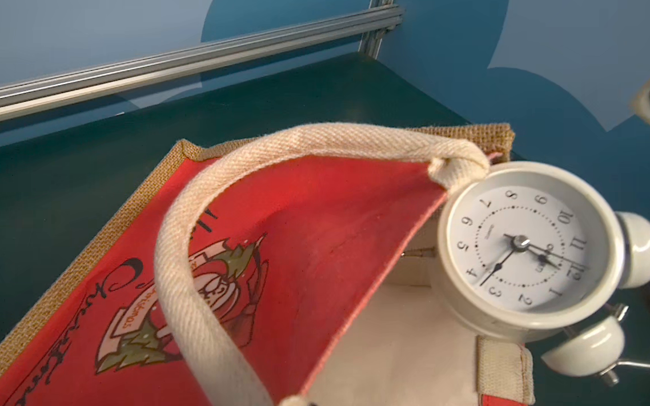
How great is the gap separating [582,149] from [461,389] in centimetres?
54.1

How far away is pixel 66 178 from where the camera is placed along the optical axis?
0.450 metres

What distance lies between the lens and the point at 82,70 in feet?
1.632

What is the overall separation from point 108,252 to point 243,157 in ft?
0.635

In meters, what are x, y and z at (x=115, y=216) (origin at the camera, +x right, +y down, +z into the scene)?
(-0.177, 0.011, 0.304)

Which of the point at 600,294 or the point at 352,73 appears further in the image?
the point at 352,73

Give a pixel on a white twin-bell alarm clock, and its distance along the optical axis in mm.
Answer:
(517,248), 196 mm

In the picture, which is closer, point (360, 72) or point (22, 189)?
point (22, 189)

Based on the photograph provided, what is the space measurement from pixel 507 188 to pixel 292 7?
1.976 feet

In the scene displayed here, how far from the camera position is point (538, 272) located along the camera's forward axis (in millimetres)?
193

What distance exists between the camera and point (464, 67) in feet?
2.390

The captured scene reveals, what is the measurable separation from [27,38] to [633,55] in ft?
2.623

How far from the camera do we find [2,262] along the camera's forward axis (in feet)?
1.196

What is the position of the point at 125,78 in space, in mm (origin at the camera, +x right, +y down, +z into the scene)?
(-292, -169, 524)

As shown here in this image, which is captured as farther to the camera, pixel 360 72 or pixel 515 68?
pixel 360 72

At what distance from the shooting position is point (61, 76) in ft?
1.584

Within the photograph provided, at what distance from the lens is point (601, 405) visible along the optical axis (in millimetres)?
424

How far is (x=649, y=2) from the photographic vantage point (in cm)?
53.4
